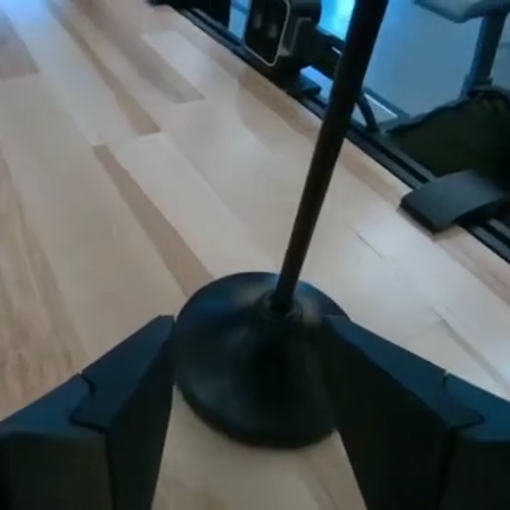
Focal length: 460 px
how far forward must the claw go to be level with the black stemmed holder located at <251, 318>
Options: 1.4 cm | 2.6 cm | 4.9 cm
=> 4.9 cm
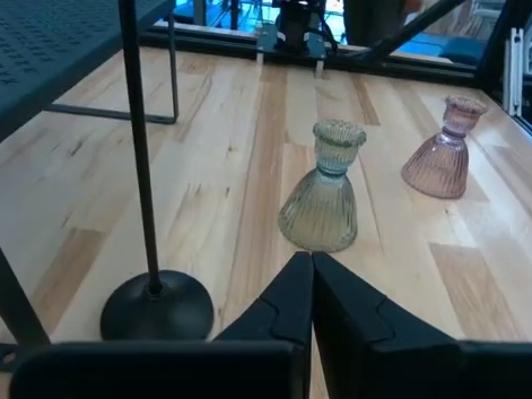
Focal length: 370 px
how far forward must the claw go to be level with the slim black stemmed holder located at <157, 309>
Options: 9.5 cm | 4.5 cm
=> 9.5 cm
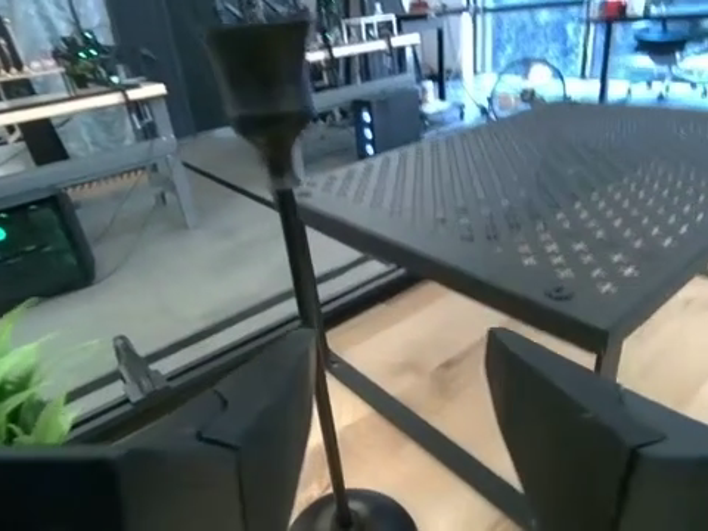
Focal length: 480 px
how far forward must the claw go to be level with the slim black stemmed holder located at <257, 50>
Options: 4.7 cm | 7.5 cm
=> 7.5 cm
